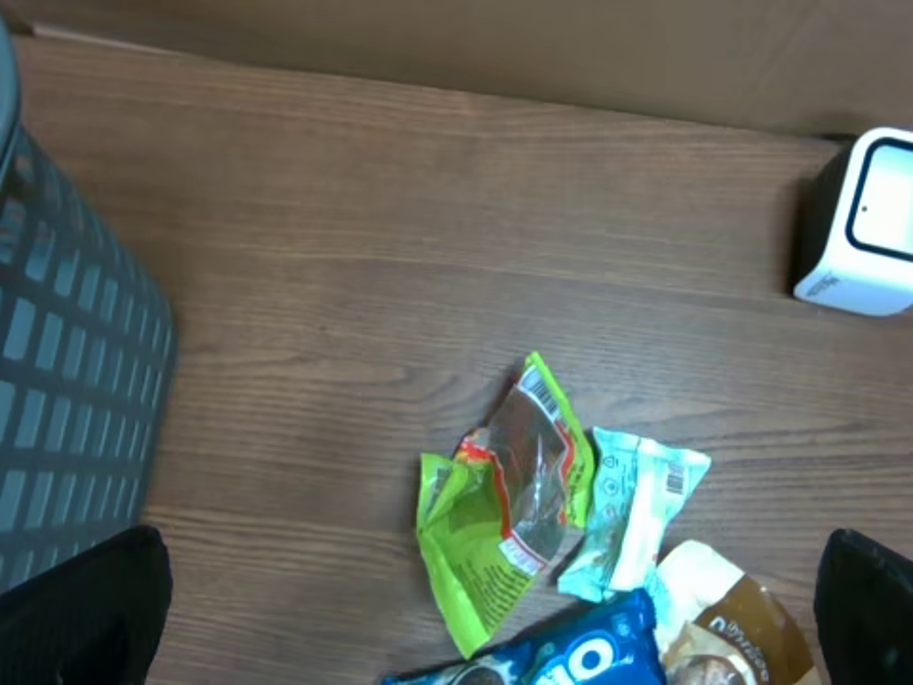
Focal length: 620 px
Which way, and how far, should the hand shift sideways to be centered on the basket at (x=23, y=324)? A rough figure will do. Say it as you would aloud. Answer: Left: twenty centimetres
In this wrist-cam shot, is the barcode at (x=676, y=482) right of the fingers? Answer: Yep
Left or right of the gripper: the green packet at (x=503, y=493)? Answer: Right
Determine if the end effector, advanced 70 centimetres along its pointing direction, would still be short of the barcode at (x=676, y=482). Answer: Nope
